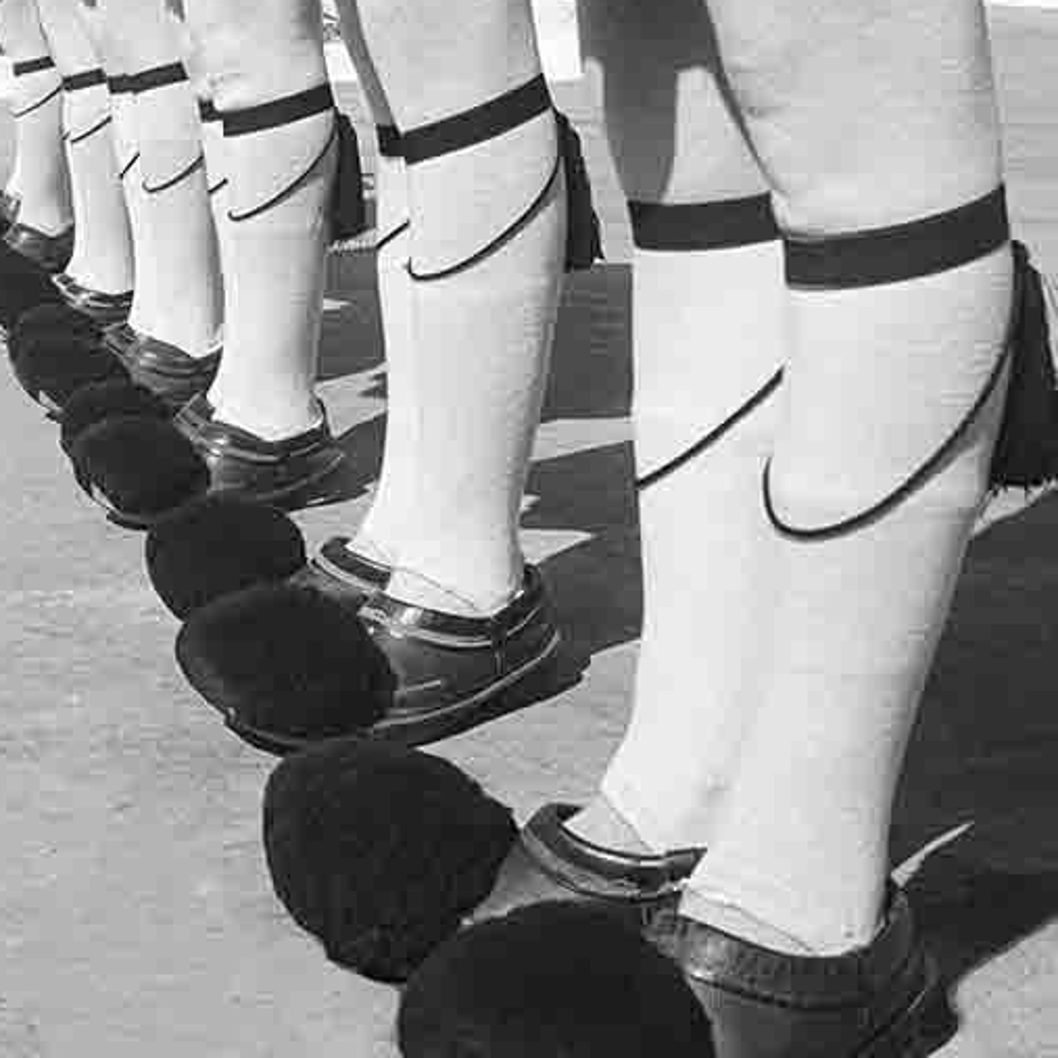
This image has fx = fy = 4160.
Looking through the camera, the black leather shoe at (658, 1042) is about 1.90 m away.
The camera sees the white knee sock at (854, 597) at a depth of 1.95 m.
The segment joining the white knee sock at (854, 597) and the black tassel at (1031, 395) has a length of 0.13 m.
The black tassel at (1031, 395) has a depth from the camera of 1.96 m.
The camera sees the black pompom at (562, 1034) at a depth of 1.89 m.
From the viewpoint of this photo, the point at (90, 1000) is 2.11 m away.
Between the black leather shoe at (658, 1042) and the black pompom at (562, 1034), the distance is 0.04 m.
